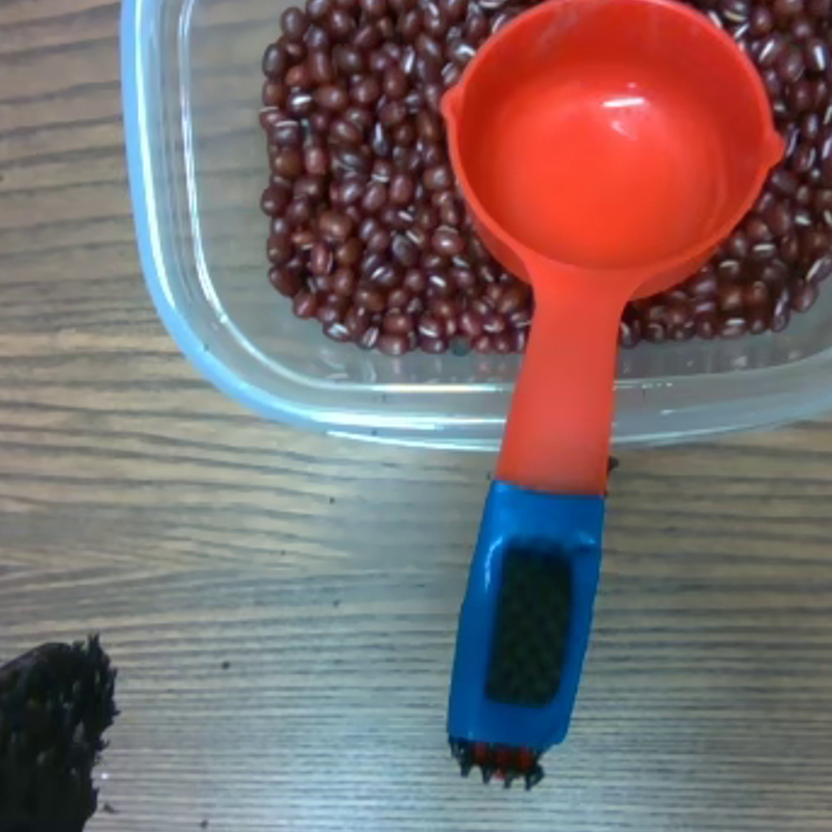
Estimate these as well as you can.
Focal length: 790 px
<question>how far to strafe and how far to raise or lower to aim at the bowl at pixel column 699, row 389</question>
<answer>right by 1.5 inches / up by 0.4 inches</answer>
<question>how far to strafe and how far to raise or lower to aim at the orange scoop</question>
<answer>right by 1.0 inches / up by 2.2 inches</answer>
<question>What's the remaining forward stroke to the bowl?</question>
<answer>roughly 2.6 inches</answer>
<question>Suppose you drive the end effector forward by 10 inches. Would you still come up short of the orange scoop?</question>
<answer>no</answer>
